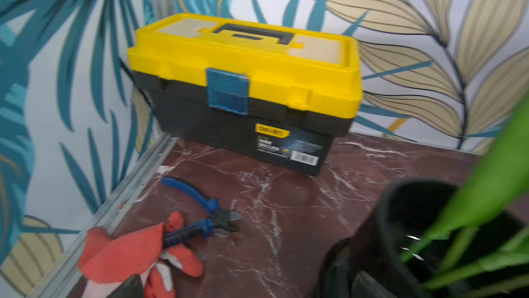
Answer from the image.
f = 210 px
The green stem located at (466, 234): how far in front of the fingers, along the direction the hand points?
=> 31 mm or so.
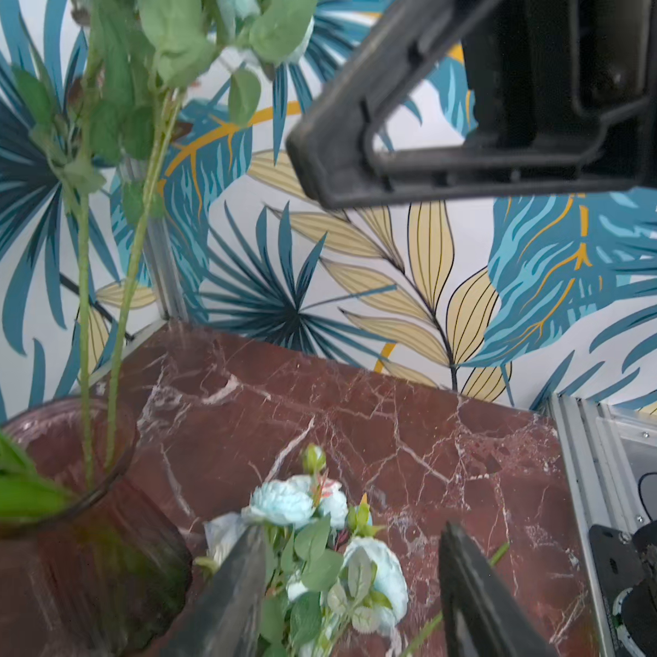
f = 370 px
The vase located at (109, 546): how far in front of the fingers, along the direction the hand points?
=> 111 mm or so.
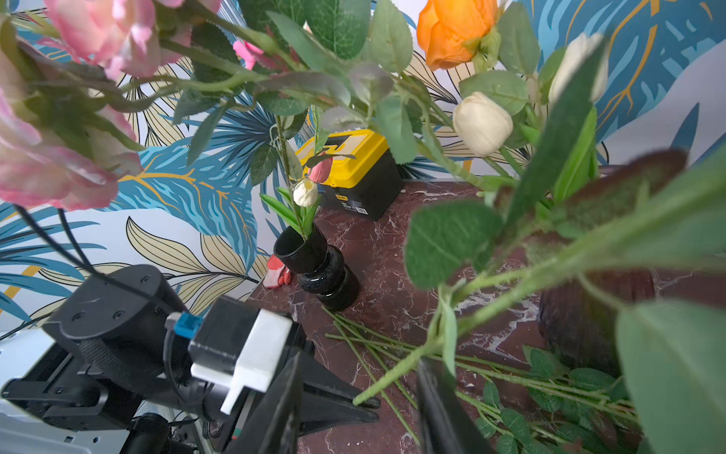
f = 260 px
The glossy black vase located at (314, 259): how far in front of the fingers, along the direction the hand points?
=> 330 mm or so.
